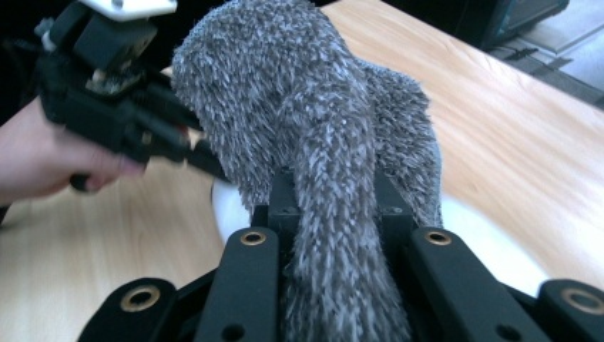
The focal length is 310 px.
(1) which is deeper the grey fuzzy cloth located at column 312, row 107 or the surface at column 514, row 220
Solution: the surface at column 514, row 220
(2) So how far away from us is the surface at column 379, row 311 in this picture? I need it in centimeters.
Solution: around 6.5 centimeters
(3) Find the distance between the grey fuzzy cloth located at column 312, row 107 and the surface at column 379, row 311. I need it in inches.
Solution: around 2.3 inches
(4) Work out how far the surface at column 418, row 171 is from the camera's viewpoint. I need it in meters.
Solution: around 0.116 meters
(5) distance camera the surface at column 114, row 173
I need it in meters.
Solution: around 0.212 meters
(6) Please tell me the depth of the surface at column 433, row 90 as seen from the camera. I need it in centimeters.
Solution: around 37.5 centimeters
